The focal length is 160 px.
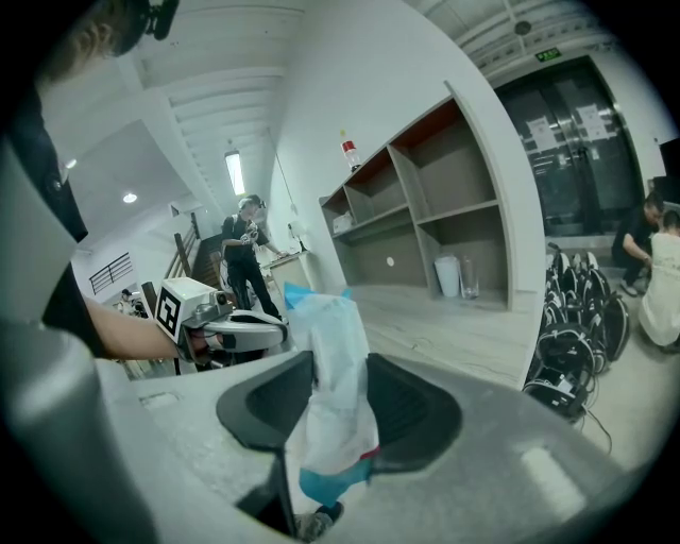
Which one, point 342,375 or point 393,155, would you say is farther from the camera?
point 393,155

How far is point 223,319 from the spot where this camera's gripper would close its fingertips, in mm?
188

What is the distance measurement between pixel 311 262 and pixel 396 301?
1429 millimetres

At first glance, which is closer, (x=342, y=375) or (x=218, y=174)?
(x=342, y=375)

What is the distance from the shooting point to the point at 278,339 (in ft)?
0.617

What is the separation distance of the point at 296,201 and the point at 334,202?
0.928 m

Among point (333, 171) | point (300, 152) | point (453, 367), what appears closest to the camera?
point (453, 367)

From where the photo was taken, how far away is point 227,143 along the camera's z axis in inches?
62.76

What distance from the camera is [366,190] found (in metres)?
0.753

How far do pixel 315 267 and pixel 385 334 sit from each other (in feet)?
4.950

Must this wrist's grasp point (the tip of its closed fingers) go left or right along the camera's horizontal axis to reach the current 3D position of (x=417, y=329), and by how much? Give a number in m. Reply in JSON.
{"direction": "right", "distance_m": 0.217}

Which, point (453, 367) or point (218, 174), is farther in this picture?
point (218, 174)

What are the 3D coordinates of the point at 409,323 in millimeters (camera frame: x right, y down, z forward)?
(206, 153, 447)

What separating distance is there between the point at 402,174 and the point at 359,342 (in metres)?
0.540

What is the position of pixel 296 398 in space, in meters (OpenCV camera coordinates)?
(-0.028, 0.079, 0.083)

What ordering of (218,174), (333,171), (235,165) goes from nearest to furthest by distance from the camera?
(333,171) < (235,165) < (218,174)

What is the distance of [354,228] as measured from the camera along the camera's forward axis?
31.05 inches

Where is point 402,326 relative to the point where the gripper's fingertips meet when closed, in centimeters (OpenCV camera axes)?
(18.8, 10.8, 33.8)

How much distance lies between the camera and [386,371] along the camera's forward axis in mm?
83

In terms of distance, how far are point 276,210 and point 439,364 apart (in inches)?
118.42

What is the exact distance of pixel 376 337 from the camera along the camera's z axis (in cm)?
44.0

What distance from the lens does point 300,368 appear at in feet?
0.297

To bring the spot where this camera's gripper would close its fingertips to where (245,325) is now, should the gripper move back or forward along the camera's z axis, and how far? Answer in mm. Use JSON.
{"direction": "forward", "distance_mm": 77}

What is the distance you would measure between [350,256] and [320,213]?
1.643 feet

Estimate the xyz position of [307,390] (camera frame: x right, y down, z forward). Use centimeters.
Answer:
(-2.4, 8.3, 9.7)

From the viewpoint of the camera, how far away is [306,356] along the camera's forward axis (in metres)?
0.099

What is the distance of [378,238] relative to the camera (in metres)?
0.840
